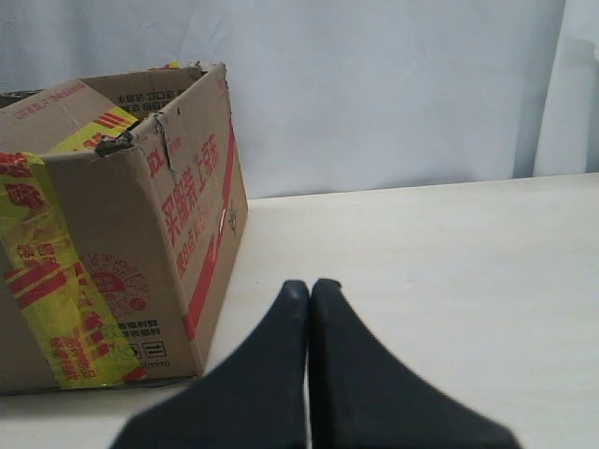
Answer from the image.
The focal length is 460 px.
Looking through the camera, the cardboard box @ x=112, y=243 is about 342 millimeters away.
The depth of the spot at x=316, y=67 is 663 millimeters.
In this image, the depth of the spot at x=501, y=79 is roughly 663 millimeters.
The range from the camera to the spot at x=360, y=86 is 673 millimeters.
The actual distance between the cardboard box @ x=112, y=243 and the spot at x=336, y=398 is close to 311 millimeters.
